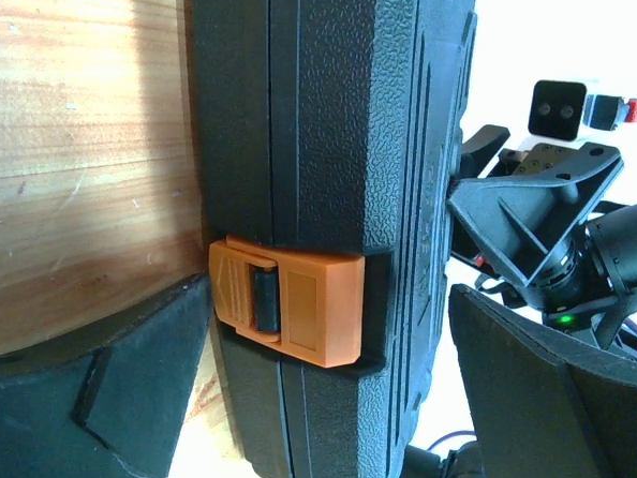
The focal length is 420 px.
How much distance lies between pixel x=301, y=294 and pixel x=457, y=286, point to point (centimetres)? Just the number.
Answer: 5
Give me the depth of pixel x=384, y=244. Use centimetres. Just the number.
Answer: 12
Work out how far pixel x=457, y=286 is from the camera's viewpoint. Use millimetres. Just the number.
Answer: 136
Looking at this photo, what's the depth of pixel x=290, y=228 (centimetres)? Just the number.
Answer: 12
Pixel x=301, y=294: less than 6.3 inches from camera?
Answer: Yes
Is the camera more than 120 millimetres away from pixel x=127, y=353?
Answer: No
